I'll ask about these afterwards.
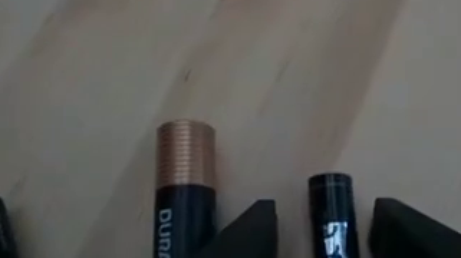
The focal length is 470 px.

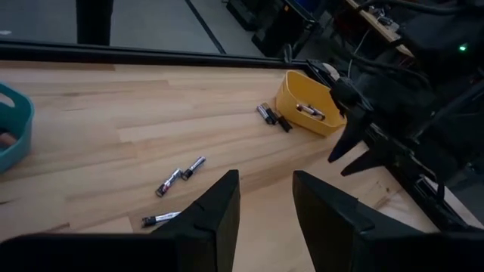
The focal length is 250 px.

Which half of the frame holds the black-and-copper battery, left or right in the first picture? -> right
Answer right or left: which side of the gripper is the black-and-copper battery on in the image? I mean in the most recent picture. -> left
